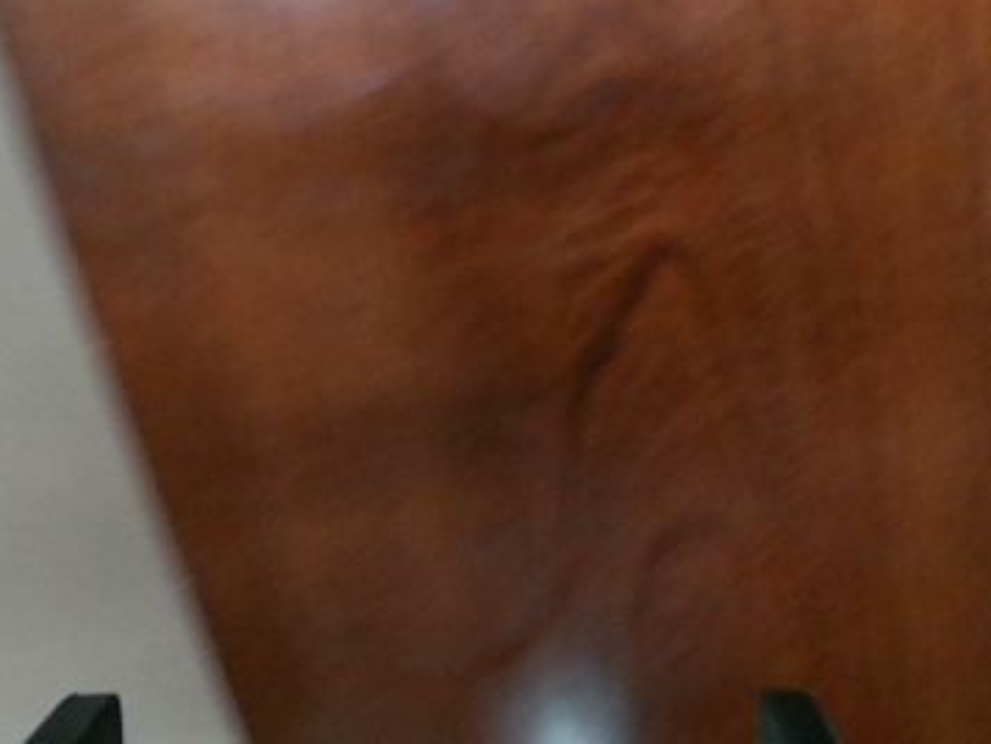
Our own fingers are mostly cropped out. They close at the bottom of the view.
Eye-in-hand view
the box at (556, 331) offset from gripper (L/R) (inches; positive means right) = 1
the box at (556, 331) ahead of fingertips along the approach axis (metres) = 0.14
